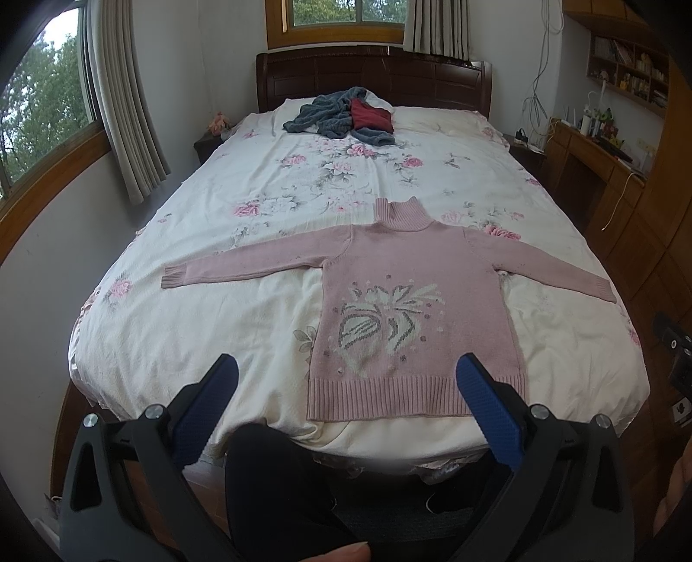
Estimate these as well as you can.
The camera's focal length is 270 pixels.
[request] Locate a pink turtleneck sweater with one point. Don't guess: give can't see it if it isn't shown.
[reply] column 415, row 303
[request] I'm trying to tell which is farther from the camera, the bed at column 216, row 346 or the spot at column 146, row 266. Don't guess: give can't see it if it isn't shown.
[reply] spot at column 146, row 266
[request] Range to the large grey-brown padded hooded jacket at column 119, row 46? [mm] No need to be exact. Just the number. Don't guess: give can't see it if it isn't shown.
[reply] can't see it
